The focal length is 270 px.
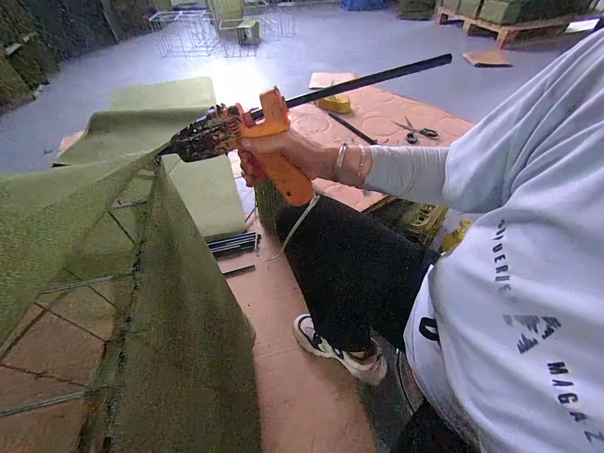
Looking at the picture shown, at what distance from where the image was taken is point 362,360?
25.50 inches

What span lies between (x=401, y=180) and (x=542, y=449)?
31.0cm

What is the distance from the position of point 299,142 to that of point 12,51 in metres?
2.634

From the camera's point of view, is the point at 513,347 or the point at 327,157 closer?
the point at 513,347

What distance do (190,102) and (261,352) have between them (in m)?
1.583

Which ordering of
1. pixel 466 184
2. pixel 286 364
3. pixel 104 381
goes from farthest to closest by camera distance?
pixel 286 364 → pixel 104 381 → pixel 466 184

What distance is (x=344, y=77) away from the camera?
201.9 cm

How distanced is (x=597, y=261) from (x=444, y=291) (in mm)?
136

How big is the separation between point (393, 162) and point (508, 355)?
266 millimetres

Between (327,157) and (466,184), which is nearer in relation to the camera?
(466,184)

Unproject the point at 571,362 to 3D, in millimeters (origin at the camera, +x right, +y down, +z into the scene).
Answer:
(188, 95, 191)

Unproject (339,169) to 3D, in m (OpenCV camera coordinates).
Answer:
(0.054, -0.083, 0.393)

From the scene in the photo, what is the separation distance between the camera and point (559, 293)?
19.9 centimetres

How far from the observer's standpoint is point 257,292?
2.827 feet

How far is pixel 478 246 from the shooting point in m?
0.286

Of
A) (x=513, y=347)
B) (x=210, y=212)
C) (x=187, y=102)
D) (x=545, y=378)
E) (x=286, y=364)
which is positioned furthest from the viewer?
(x=187, y=102)

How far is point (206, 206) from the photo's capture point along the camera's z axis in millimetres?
1019

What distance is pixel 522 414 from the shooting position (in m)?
0.212

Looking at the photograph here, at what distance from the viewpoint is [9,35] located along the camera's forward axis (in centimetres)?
180.0

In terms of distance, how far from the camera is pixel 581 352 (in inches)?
7.37

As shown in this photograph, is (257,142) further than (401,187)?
No

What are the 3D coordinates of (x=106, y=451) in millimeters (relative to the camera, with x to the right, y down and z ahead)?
(-365, 419, 507)

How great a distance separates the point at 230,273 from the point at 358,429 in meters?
0.551
